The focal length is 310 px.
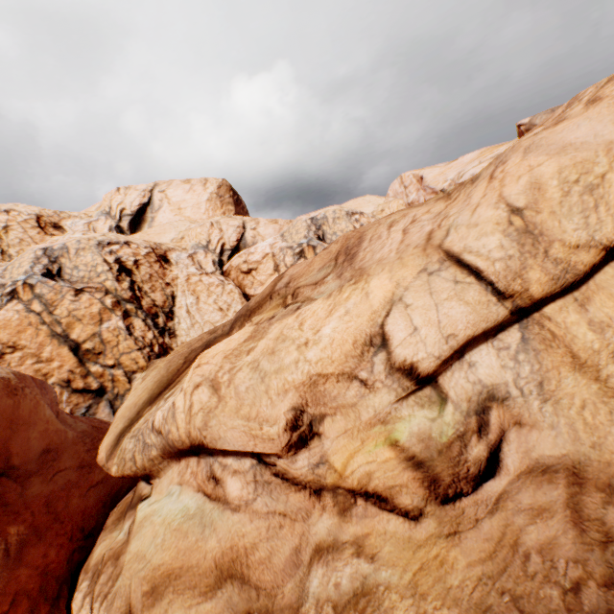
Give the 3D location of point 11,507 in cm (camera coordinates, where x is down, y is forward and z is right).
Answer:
(551, 845, -812)

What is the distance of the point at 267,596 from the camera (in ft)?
19.5

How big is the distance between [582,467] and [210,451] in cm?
693

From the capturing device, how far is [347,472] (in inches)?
235

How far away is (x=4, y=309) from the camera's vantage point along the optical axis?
82.6 feet

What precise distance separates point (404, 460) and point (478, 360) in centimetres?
246

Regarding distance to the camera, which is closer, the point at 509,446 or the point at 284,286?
the point at 509,446

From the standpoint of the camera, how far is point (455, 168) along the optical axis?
43094 millimetres

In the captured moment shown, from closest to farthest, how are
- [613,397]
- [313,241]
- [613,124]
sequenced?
[613,397] → [613,124] → [313,241]

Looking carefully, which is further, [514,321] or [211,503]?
[211,503]

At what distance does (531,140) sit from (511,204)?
2410 millimetres

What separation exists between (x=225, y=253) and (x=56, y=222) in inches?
1947

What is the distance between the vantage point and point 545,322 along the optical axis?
577 centimetres

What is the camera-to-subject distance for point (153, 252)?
3397 centimetres

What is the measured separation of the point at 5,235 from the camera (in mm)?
58094

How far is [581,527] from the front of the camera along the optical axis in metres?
5.10

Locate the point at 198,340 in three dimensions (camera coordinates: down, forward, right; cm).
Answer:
(132, 1223, -434)

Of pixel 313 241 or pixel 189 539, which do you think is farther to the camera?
pixel 313 241

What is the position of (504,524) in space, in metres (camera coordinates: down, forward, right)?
(3.95, 5.59, 3.59)

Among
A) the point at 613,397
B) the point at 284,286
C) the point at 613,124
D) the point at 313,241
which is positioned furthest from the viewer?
the point at 313,241

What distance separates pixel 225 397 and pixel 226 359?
756 mm

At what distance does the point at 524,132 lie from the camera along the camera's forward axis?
103 ft

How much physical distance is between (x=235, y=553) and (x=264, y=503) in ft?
3.27
